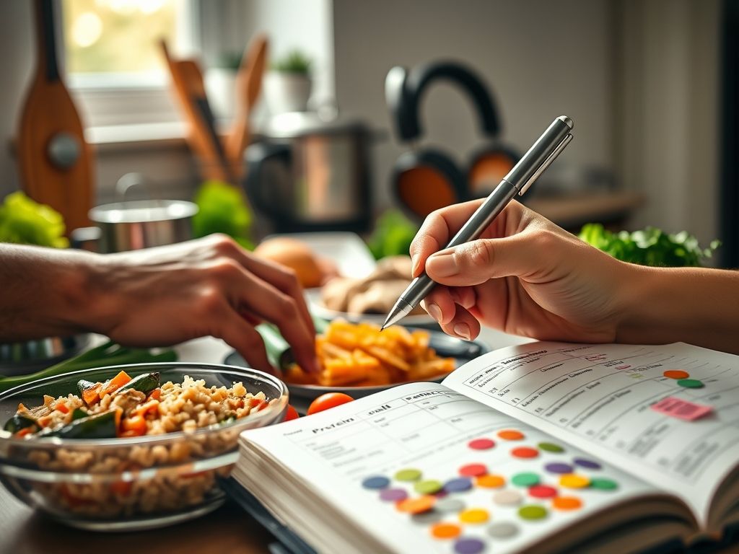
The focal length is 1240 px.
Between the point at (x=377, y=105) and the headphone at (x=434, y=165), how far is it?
0.46 metres

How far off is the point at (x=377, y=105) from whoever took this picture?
2.18 metres

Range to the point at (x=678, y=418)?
0.84 metres

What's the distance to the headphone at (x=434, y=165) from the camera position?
1.75 metres

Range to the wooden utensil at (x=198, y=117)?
1.90 metres

